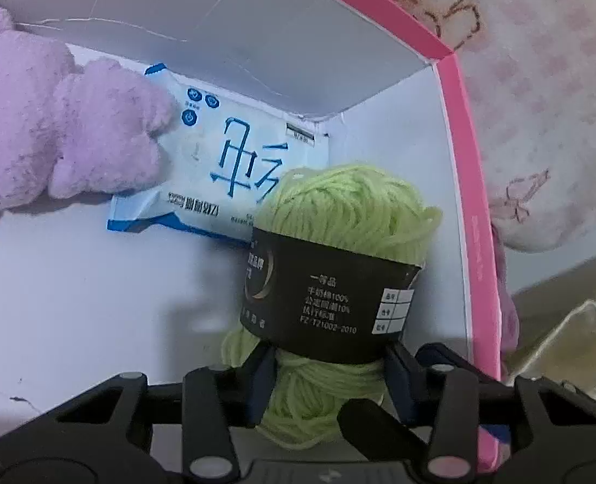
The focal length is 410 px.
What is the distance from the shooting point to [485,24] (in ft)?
0.568

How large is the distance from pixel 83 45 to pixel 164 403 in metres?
0.171

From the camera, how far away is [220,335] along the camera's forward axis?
0.191m

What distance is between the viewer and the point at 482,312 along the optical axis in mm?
157

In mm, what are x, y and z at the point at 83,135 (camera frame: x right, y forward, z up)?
(-81, 135, 41)

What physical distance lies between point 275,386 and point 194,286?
0.066 metres

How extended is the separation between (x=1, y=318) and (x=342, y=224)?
0.142 m

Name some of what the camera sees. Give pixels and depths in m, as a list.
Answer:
- yarn (340, 268): 0.140 m
- pink box (463, 179): 0.174 m

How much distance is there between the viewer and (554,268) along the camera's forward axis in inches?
27.34

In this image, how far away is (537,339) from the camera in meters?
0.512

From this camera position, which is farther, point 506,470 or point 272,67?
point 272,67

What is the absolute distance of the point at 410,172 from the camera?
19.8 centimetres

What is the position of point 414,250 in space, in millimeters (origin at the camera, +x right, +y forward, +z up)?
(44, 148, -3)

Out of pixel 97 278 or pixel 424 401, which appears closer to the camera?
pixel 424 401

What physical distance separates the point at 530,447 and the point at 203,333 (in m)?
0.156

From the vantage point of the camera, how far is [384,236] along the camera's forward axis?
14.3cm

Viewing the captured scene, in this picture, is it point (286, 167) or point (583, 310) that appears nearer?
point (286, 167)

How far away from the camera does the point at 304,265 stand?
0.465 ft
